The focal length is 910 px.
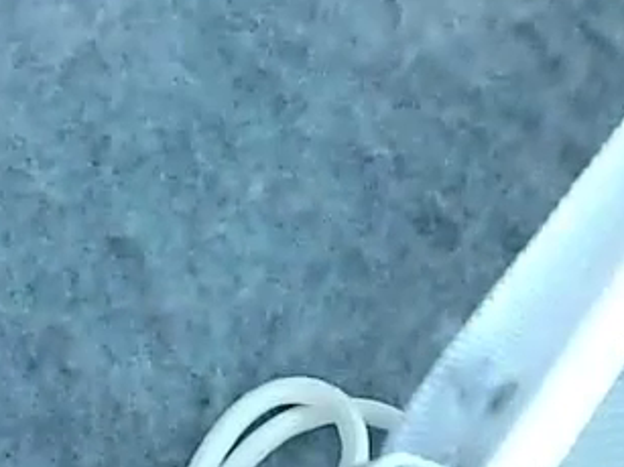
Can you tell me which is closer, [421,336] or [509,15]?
[421,336]

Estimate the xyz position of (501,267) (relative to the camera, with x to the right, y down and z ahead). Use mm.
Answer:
(45, 8, 216)

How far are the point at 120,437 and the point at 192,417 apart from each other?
15mm

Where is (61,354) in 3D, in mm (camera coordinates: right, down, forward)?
(-52, 25, 190)

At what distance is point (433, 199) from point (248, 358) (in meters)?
0.058

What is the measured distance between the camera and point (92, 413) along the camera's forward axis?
0.615 ft

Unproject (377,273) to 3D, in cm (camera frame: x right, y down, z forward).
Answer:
(1.5, 0.9, 20.9)

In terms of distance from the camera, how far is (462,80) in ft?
0.745

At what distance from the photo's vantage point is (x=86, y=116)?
205mm

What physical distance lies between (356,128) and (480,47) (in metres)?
0.040

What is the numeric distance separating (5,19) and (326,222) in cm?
8.2

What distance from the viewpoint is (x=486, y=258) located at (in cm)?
21.5

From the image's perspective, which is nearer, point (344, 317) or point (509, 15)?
point (344, 317)

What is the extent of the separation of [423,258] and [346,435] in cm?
4.6

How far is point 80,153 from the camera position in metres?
0.203

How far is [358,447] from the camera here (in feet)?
0.628

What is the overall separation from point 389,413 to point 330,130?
2.64 inches

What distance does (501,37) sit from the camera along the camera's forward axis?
23.3 centimetres

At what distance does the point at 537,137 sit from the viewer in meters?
0.227

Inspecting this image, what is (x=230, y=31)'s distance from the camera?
0.218 m
